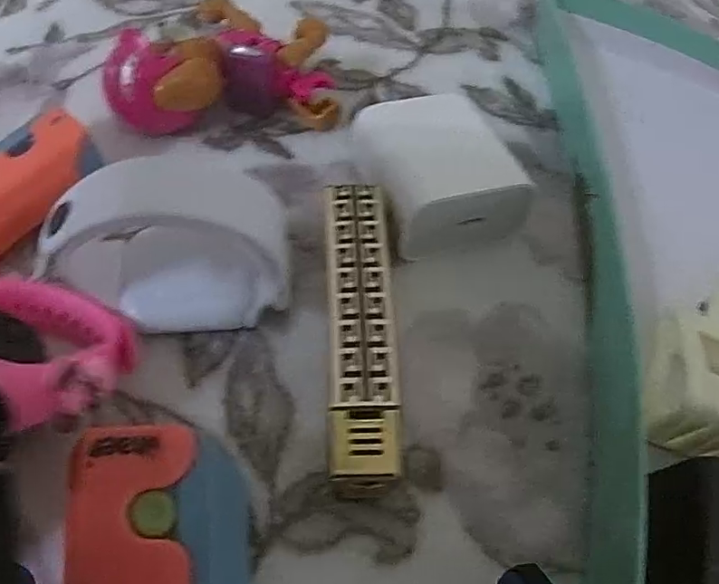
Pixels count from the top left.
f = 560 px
**Question:** Using depth, how far is pixel <351, 299> from pixel <350, 286>? Answer in a sentence.
**Answer:** The direct distance between pixel <351, 299> and pixel <350, 286> works out to 3 mm.

**Question:** At what distance from the camera does pixel <234, 458> appear? Answer in a sentence.
**Answer:** The picture puts pixel <234, 458> at a depth of 133 mm.

**Question:** Along the viewing direction, how far away is pixel <621, 491>? Answer in a sentence.
**Answer:** Measured from the camera, pixel <621, 491> is 114 mm away.

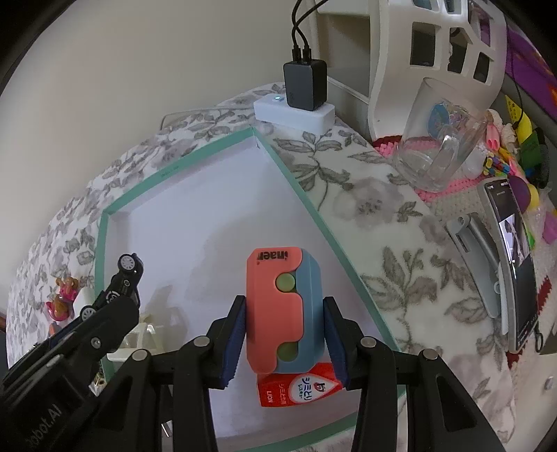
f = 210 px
**Question:** Using depth, how far is pixel <435, 230> from pixel <165, 354>? Answer in a sentence.
**Answer:** The direct distance between pixel <435, 230> and pixel <165, 354> works out to 231 mm.

**Question:** At what distance from the camera does pixel <246, 150> appear? Answer in a sentence.
**Answer:** The picture puts pixel <246, 150> at a depth of 250 mm.

**Question:** Along the viewing direction, how far away is pixel <319, 354>? Answer in a sentence.
**Answer:** Measured from the camera, pixel <319, 354> is 102 mm away.

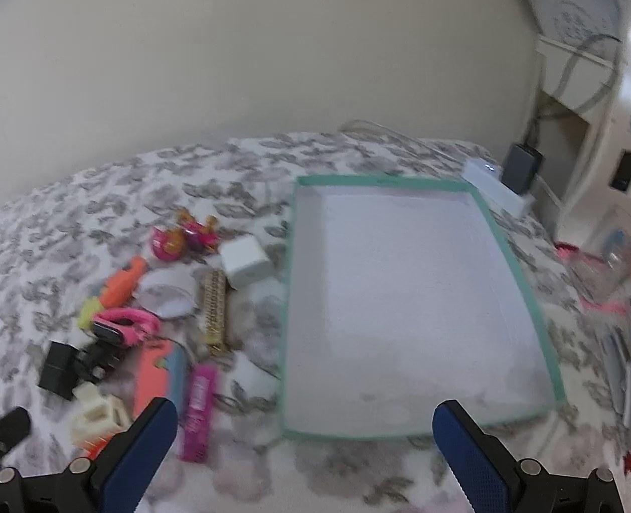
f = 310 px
**Question:** Using depth, how far is pixel <353, 512> from pixel <325, 70>? Answer in a sentence.
**Answer:** The direct distance between pixel <353, 512> and pixel <325, 70> works out to 616 mm.

**Question:** At what distance from the camera does pixel <302, 372> appear? Answer in a sentence.
**Answer:** The picture puts pixel <302, 372> at a depth of 231 mm.

**Question:** Along the viewing direction, how far away is pixel <112, 222>? Answer in a sentence.
**Answer:** Measured from the camera, pixel <112, 222> is 383 mm away.

